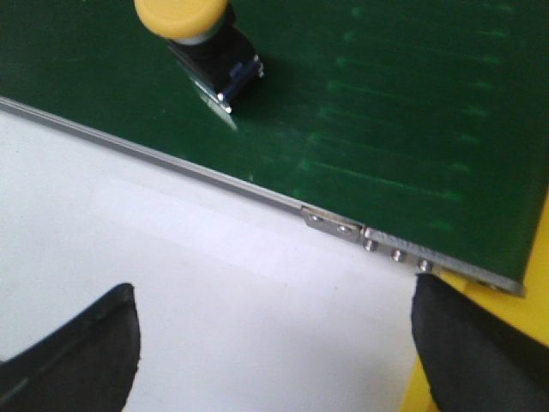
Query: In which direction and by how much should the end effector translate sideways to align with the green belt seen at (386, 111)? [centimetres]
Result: 5.6 cm to the right or so.
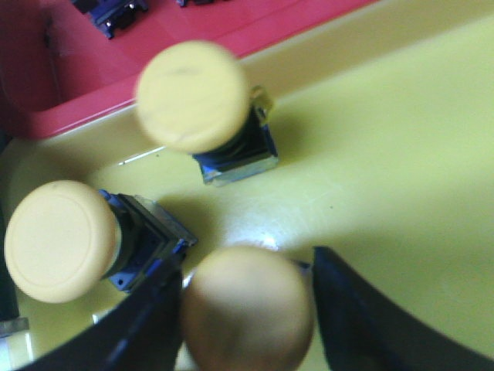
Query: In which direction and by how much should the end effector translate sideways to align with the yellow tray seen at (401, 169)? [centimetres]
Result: 6.9 cm to the right or so.
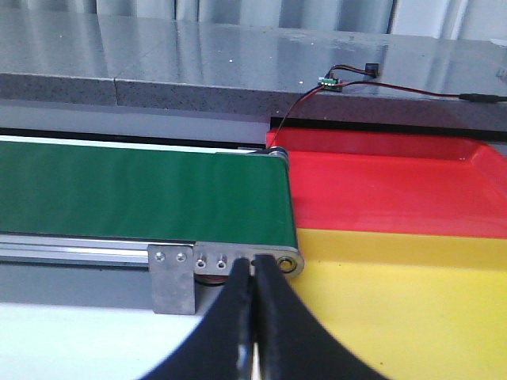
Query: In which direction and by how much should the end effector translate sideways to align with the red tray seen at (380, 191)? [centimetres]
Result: 16.0 cm to the right or so.
